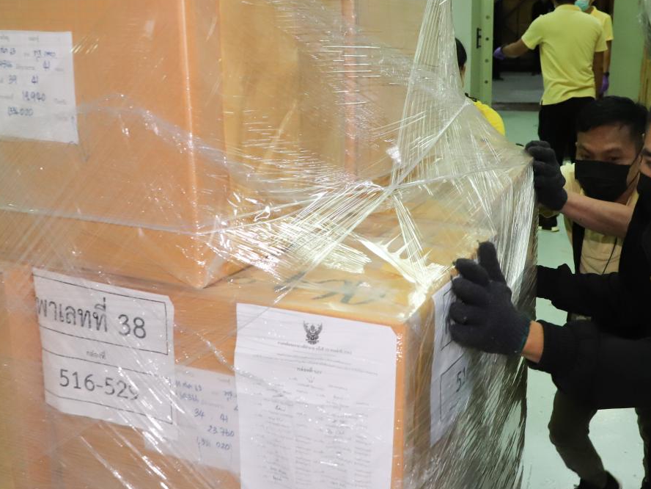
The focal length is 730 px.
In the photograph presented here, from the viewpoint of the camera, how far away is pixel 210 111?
87 cm

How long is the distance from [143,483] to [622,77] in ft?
23.0

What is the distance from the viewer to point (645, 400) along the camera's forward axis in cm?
109

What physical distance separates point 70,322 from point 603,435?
2082 mm

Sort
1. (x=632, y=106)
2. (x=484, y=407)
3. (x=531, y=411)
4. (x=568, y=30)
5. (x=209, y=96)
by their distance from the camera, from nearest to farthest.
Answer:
(x=209, y=96) < (x=484, y=407) < (x=632, y=106) < (x=531, y=411) < (x=568, y=30)

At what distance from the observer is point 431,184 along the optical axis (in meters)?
1.25

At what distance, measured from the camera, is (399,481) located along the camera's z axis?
83 centimetres

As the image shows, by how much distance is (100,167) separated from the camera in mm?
931

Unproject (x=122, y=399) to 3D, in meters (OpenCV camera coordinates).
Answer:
(-0.27, 0.21, 0.98)

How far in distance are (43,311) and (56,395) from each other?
0.40ft

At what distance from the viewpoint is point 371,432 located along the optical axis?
826 mm

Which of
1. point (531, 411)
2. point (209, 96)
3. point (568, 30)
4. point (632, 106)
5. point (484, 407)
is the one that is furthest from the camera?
point (568, 30)

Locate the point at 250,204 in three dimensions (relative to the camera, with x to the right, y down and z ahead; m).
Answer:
(-0.10, -0.05, 0.94)

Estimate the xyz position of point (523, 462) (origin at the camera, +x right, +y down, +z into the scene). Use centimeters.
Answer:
(66, 73, 241)

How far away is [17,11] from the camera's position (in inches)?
36.5

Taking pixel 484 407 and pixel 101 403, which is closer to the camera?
pixel 101 403

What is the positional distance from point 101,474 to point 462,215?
2.16ft

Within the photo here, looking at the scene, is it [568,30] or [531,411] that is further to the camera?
[568,30]

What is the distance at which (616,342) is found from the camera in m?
1.09

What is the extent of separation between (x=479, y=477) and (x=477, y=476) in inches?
0.8

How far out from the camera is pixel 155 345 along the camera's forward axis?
37.0 inches

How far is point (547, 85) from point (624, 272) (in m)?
4.09

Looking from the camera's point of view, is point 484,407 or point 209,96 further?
point 484,407
